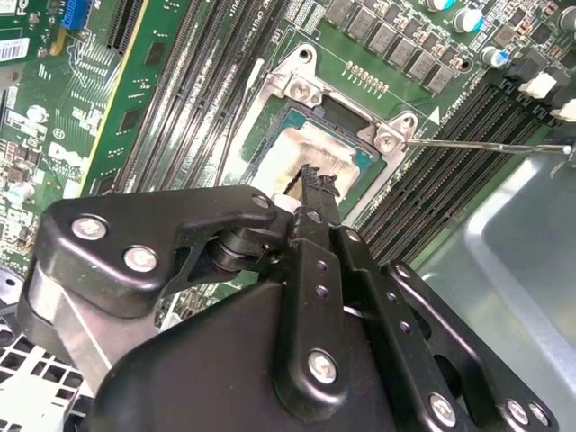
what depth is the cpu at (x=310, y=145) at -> 16 cm.
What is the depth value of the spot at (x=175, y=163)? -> 17 cm.
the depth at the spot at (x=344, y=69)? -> 15 cm.
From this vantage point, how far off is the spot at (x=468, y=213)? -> 19 cm.
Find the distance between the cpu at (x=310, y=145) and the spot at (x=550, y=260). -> 11 cm.
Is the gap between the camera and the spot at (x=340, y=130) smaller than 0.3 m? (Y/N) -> Y.
